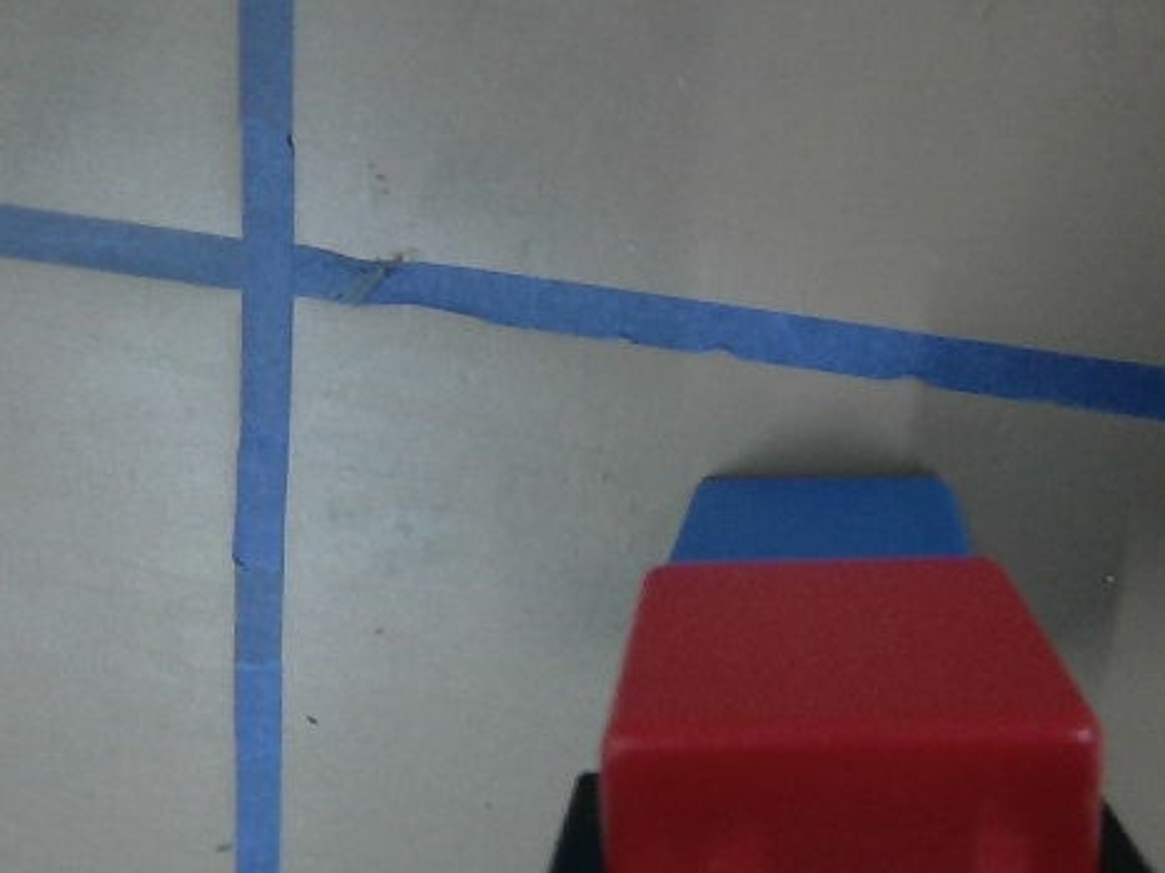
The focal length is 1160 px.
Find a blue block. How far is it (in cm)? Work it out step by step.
Location: (742, 515)
Edges: (684, 520), (958, 515)
Apparent size = sqrt((958 - 684)^2 + (520 - 515)^2) = 274 px
Physical size ≈ 4.8 cm
Distance = focal length * physical size / apparent size = 1160 * 4.8 / 274 = 20.3 cm
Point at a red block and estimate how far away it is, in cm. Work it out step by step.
Location: (851, 774)
Edges: (602, 785), (1096, 785)
Apparent size = 1096 - 602 = 494 px
Physical size ≈ 5.3 cm
Distance = focal length * physical size / apparent size = 1160 * 5.3 / 494 = 12.4 cm
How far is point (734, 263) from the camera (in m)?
0.21
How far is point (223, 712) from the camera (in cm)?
24.4
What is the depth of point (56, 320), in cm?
22.3
